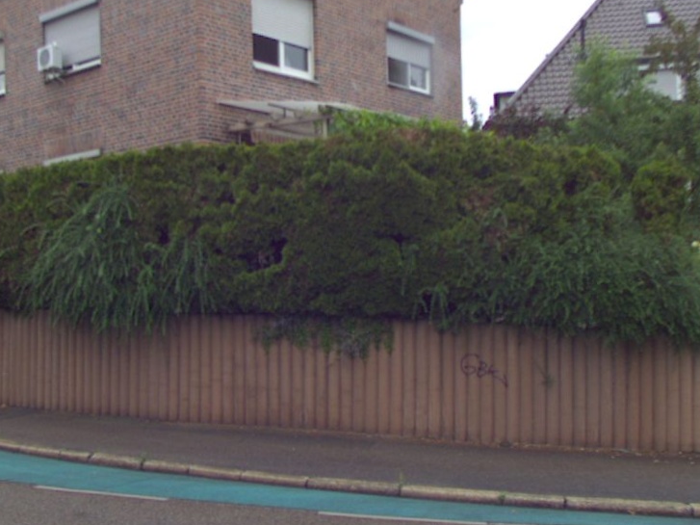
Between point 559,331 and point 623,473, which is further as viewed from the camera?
point 559,331

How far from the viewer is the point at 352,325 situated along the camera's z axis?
1342cm

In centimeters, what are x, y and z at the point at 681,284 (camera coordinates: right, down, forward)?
(423, 29, 1279)

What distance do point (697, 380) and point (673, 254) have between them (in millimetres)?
1713

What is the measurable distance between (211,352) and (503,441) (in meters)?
4.28

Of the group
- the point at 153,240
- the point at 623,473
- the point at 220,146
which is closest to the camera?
the point at 623,473

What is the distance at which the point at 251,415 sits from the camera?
44.8ft

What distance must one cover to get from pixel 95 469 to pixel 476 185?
6.04 metres

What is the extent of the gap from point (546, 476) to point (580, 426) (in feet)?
8.19

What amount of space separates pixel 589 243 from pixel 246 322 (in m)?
4.81

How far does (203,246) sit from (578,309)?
5103 mm

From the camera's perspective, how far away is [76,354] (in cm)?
1468

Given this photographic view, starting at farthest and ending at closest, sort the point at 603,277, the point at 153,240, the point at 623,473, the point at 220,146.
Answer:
the point at 220,146 → the point at 153,240 → the point at 603,277 → the point at 623,473

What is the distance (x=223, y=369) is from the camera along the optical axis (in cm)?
1379

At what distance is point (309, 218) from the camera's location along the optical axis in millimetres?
13006

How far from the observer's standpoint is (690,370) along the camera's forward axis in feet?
43.3

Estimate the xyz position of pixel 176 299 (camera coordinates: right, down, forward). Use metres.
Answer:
(-2.50, 0.51, 13.66)

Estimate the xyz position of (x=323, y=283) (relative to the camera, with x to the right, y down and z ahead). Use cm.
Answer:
(-38, 28, 1311)

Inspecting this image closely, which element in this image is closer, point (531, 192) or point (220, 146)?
point (531, 192)

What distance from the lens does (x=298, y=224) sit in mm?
13034

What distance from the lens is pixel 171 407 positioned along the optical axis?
14.0 m

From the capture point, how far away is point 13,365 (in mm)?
15412
